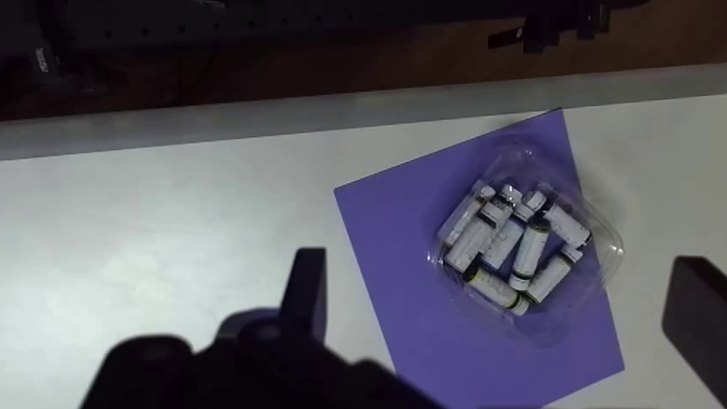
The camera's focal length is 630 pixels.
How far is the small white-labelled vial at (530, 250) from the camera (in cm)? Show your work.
Actual size ≈ 8.0 cm
Endpoints: (516, 289), (542, 218)
Size in pixels = √((542 − 516)² + (289 − 218)²) = 76 px
Distance from the camera = focal length × actual size ÷ size in pixels = 630 × 8.0 ÷ 76 = 66.3 cm
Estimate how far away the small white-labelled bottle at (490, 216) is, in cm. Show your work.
Actual size ≈ 10.6 cm
Endpoints: (451, 267), (514, 187)
Size in pixels = √((514 − 451)² + (267 − 187)²) = 102 px
Distance from the camera = focal length × actual size ÷ size in pixels = 630 × 10.6 ÷ 102 = 65.5 cm
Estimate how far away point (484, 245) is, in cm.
64.8
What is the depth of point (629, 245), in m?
0.73
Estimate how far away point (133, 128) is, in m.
0.60
